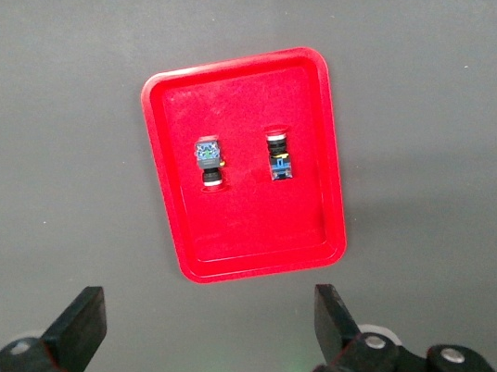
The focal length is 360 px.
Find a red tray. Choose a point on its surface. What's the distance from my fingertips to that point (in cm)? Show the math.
Where the fingertips would meet: pixel (211, 308), depth ≈ 16.4 cm
Red tray: pixel (259, 225), depth ≈ 58.1 cm
Ahead = object depth − fingertip depth = 58.1 − 16.4 = 41.7 cm
Right of the fingertips ≈ 5.1 cm
Down from the fingertips ≈ 2.2 cm
Total distance = √(ahead² + right² + down²) = √(41.7² + 5.1² + 2.2²) = 42.1 cm
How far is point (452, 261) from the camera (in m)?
0.590
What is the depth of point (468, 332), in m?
0.620
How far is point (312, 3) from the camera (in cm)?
49.9
